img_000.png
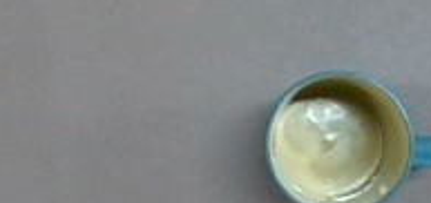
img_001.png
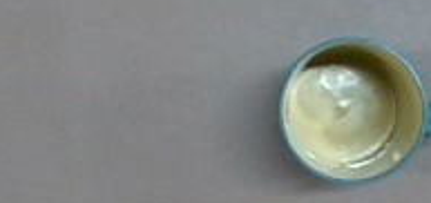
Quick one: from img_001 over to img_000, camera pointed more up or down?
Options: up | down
up

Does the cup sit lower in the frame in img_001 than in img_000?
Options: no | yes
no

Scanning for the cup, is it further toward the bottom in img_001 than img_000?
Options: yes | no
no

